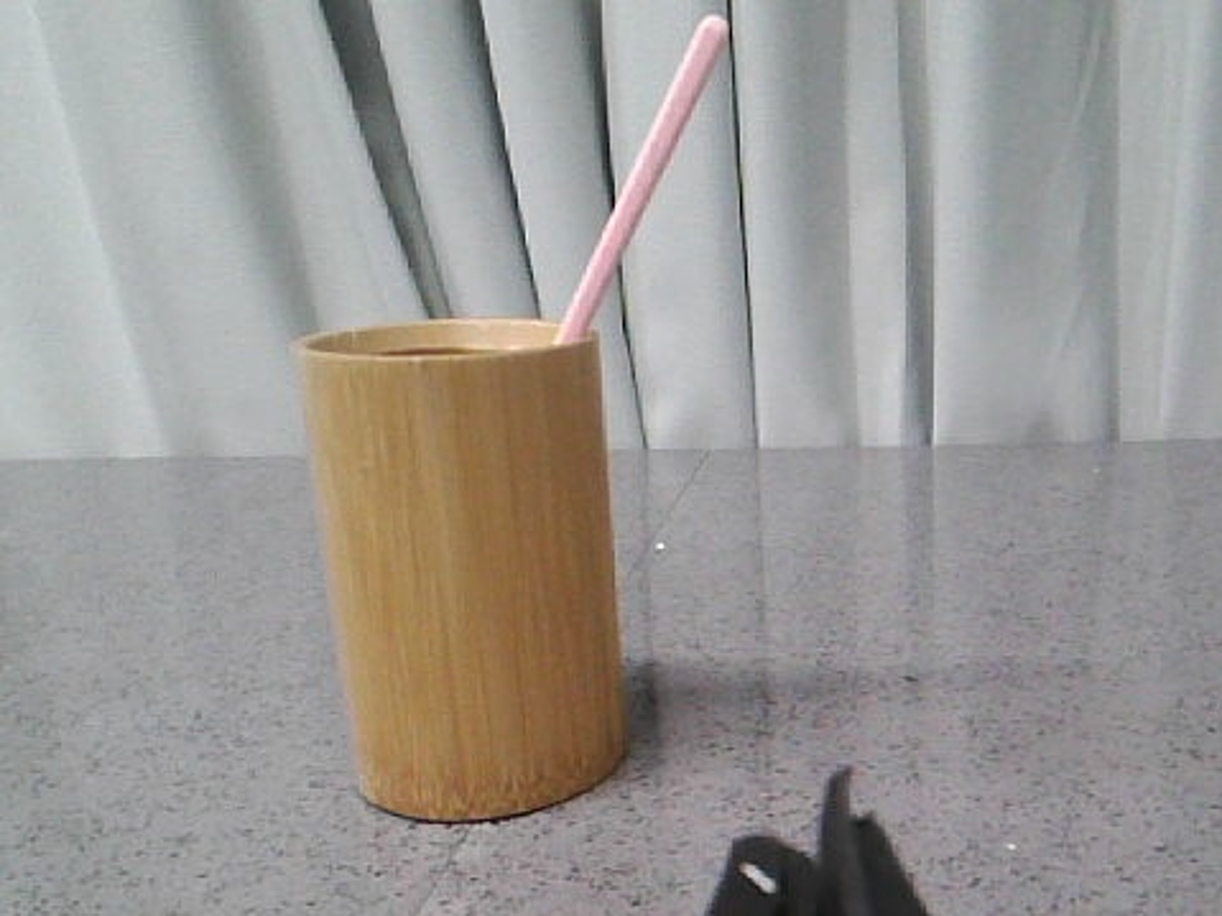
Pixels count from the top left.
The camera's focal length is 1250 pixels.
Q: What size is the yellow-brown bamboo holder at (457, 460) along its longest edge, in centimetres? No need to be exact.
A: 15 centimetres
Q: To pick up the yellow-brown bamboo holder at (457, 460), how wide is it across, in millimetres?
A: 76 millimetres
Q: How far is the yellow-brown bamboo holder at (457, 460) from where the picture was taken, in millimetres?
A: 322 millimetres
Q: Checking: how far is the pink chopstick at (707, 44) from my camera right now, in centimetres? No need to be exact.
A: 33 centimetres
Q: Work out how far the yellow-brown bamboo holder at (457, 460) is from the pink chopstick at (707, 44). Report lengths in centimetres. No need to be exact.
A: 12 centimetres
